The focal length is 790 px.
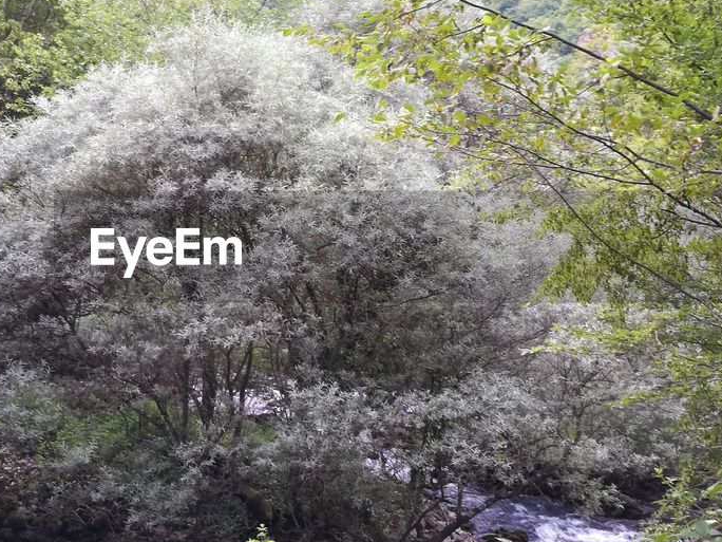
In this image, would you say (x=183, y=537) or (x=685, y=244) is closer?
(x=685, y=244)

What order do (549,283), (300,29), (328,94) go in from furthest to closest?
(328,94), (549,283), (300,29)

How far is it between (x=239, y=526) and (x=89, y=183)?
15.2 ft

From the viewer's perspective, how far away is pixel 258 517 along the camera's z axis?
1014 centimetres

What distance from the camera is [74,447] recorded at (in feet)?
30.1

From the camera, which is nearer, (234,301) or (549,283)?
(549,283)

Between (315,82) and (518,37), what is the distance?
8.07 m

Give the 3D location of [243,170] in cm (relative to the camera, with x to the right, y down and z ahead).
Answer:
(-147, -125, 969)

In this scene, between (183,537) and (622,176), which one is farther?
(183,537)

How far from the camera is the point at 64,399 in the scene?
922 cm

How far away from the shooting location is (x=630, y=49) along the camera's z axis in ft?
12.1

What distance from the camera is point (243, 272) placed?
9.08 m

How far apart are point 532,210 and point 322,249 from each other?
500cm

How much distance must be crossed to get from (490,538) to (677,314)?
8621mm

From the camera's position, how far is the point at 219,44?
10.1 meters

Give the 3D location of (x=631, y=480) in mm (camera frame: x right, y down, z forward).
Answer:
(4585, 3584, 14502)

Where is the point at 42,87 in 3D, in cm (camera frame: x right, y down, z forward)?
(-622, -360, 1471)

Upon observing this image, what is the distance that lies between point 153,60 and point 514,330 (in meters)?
7.98

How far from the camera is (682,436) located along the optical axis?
33.3 feet

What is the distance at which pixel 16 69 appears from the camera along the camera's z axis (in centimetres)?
1702

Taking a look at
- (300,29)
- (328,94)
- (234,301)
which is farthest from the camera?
(328,94)

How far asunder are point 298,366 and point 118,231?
2.67 meters

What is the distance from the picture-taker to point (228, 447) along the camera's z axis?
9.06 m
